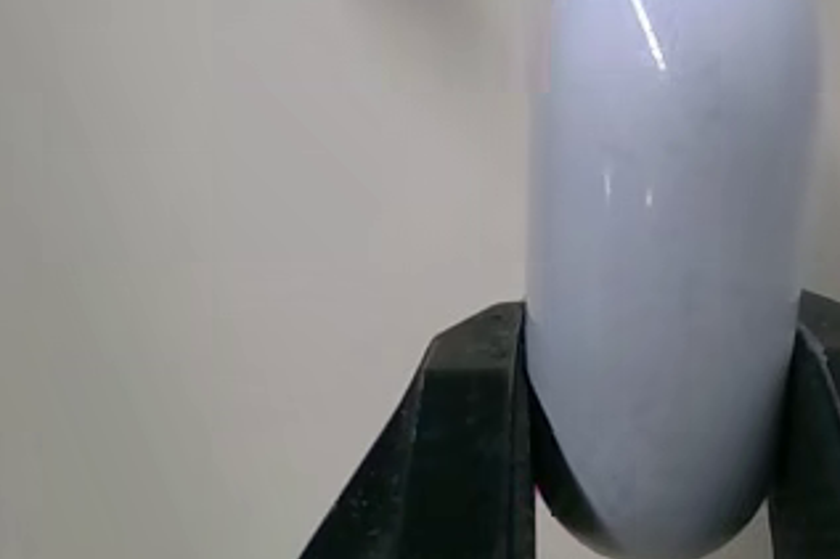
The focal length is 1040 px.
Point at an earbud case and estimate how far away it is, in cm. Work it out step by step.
Position in the image: (671, 223)
Edges: (532, 217), (798, 239)
Apparent span = sqrt((798 - 532)^2 + (239 - 217)^2) = 267 px
Actual span ≈ 1.9 cm
Distance = focal length * actual span / apparent span = 1040 * 1.9 / 267 = 7.4 cm
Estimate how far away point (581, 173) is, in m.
0.072
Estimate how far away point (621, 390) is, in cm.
7.3
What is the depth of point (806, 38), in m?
0.074
